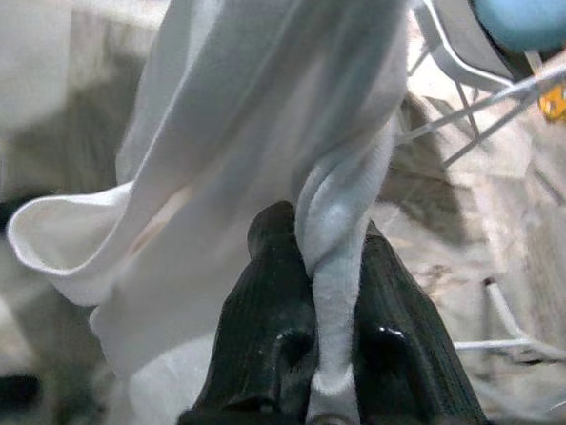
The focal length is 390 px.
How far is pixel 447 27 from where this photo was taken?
842 millimetres

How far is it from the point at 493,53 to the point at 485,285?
651 mm

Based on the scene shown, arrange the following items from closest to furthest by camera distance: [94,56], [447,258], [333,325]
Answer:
[333,325] < [94,56] < [447,258]

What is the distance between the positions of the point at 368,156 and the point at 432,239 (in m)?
1.154

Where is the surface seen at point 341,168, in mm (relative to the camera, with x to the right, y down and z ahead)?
(9, -7, 60)

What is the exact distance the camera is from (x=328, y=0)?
2.37 inches

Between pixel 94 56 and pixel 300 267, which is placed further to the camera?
pixel 94 56

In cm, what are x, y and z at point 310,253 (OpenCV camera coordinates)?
(0.4, 0.7, 6.3)

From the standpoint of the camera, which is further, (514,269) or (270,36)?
(514,269)

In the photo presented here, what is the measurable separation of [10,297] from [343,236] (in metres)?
0.799

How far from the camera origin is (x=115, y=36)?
3.127 ft

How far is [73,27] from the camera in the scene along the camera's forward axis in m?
0.918

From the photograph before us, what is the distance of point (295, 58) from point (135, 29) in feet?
3.551

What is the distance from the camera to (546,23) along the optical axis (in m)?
0.840

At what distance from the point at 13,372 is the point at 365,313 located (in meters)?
0.786

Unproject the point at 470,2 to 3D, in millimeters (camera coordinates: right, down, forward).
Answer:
(459, -515, 941)

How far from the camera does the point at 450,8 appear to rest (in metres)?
0.880

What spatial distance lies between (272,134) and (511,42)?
1.033m

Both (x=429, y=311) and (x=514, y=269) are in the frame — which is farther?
(x=514, y=269)

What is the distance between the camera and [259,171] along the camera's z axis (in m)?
0.096

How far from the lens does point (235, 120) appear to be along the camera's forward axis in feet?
0.306

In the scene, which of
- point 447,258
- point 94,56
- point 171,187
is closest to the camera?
point 171,187

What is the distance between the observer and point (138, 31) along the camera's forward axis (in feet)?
3.229
